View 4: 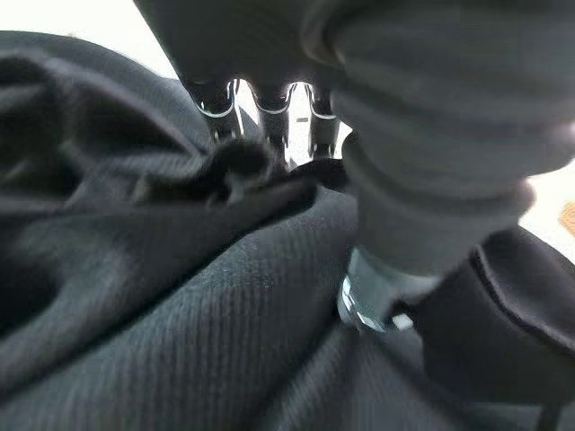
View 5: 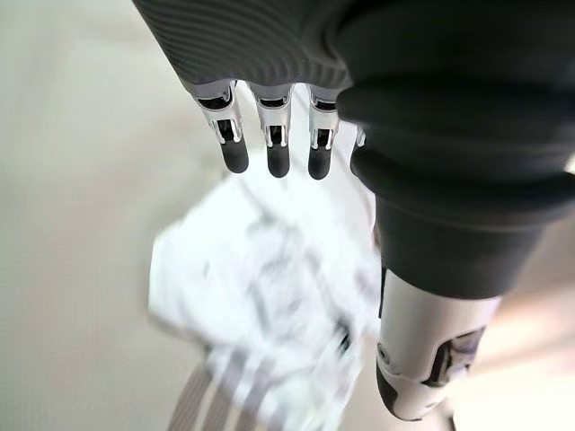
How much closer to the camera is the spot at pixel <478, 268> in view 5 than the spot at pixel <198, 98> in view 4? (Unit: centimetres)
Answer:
3.3 cm
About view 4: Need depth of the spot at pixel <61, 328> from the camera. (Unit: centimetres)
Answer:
7.1 cm
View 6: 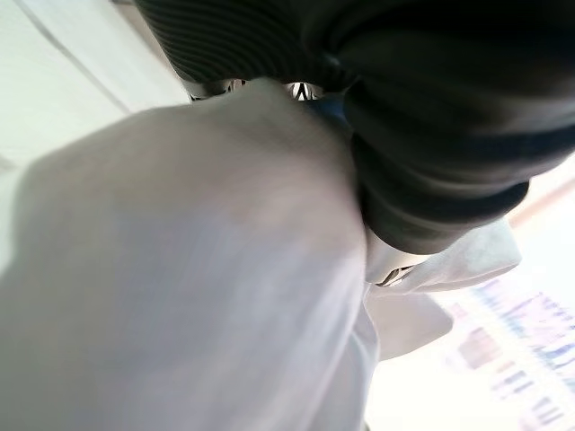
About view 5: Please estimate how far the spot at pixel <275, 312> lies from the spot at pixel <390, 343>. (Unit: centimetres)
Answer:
14.2 cm
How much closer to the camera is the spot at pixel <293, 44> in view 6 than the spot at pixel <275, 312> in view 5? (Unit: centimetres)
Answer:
14.5 cm
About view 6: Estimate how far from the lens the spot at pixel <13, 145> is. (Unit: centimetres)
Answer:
27.7 cm
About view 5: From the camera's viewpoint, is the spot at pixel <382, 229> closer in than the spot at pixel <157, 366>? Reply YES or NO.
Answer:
YES
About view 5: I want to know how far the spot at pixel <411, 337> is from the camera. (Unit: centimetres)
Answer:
7.0 cm
